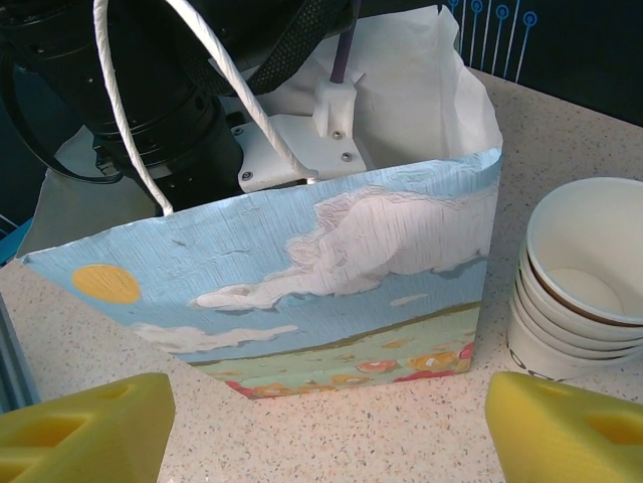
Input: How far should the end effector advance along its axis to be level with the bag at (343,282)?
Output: Around 9.7 cm
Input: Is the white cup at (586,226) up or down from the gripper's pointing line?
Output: Down
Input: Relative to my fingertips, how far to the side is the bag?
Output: 0.8 cm right
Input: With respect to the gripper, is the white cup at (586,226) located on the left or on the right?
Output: Right
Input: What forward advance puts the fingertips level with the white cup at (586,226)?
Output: Around 16.1 cm
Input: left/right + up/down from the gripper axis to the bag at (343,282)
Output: 0.8 cm right / 2.9 cm down
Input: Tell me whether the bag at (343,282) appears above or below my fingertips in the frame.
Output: Above
